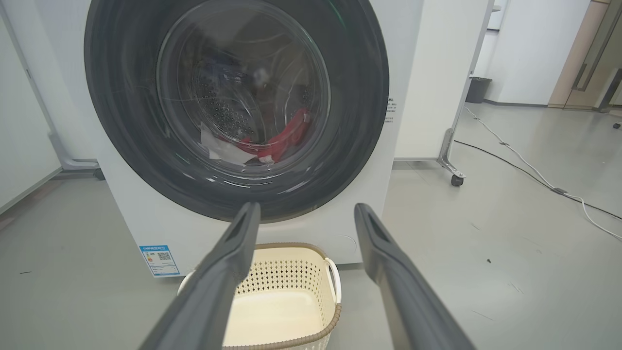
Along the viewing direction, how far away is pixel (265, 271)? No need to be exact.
I'd say 21 inches.
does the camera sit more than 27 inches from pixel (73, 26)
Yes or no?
no
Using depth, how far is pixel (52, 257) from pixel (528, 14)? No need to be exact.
Best guess: 140 inches.
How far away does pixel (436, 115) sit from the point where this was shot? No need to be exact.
Looks like 40 inches.
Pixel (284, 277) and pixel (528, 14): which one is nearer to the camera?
Looks like pixel (284, 277).
